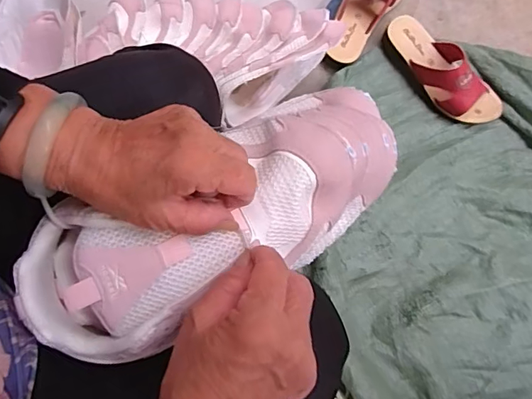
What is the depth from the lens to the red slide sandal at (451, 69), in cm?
78.5
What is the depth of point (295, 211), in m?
0.301
